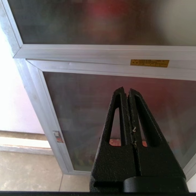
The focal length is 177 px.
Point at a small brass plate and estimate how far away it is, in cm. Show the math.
Position in the image: (149, 63)
Opposite edges: (130, 63), (168, 63)
Apparent span = 168 - 130 = 38 px
Actual span ~ 8.8 cm
Distance = focal length * actual span / apparent span = 177 * 8.8 / 38 = 41.0 cm
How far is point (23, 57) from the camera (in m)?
0.43
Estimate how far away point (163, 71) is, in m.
0.42
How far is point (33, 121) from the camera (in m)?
1.05
